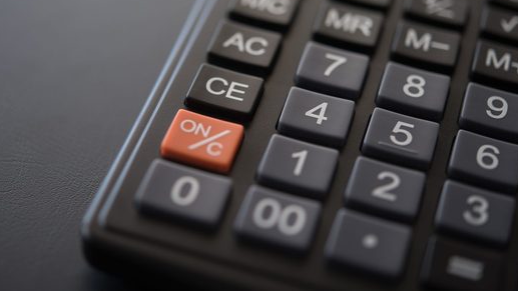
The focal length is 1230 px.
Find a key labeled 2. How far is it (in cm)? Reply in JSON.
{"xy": [385, 189], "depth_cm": 21.2}
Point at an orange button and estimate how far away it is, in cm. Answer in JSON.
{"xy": [202, 141], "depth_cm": 21.7}
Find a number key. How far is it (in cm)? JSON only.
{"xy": [183, 194], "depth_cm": 20.8}
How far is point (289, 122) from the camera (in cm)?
22.2
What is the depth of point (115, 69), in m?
0.246
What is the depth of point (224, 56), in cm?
23.2
